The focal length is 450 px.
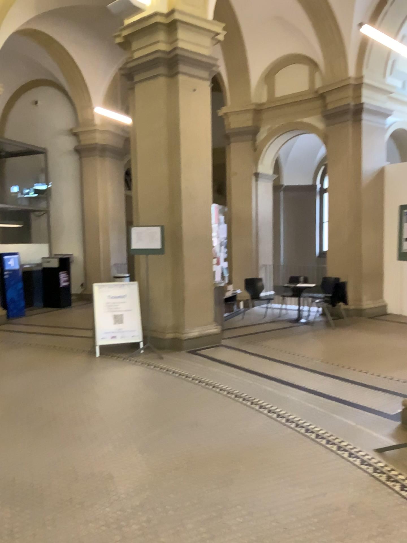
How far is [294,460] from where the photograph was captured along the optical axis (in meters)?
3.21

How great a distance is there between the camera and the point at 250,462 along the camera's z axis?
319 cm

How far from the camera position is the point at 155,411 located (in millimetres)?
4152

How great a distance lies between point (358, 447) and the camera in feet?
11.1

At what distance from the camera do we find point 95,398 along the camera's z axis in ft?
14.8

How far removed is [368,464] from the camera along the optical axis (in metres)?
3.14

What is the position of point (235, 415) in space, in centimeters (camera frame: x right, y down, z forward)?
(28, 130, 405)

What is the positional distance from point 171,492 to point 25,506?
34.5 inches

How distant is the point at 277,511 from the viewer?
8.65ft

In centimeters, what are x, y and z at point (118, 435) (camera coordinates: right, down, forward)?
(-69, 133, 367)

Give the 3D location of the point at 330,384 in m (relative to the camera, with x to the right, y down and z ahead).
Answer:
(1.35, 1.22, 4.86)

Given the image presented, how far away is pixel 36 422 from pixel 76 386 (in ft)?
3.03

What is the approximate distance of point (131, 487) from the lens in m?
2.90

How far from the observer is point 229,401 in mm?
4422
